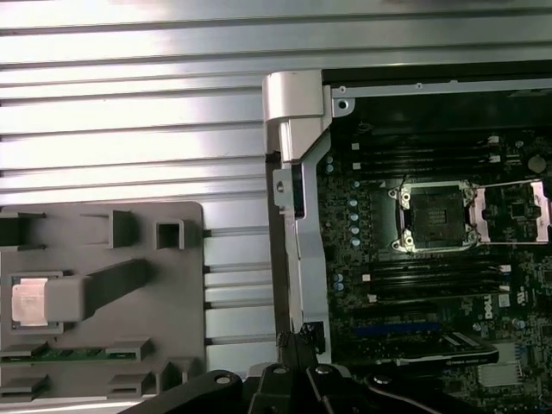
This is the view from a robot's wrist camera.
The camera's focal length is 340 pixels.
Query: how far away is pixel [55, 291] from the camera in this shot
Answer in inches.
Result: 9.1
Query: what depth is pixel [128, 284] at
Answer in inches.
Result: 13.1
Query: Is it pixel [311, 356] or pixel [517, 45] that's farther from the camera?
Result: pixel [517, 45]
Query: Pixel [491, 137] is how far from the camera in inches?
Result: 13.9
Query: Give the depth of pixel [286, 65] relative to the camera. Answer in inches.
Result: 15.1
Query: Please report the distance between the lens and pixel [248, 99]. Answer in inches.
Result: 15.1
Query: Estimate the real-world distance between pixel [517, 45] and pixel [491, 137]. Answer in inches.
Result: 5.0
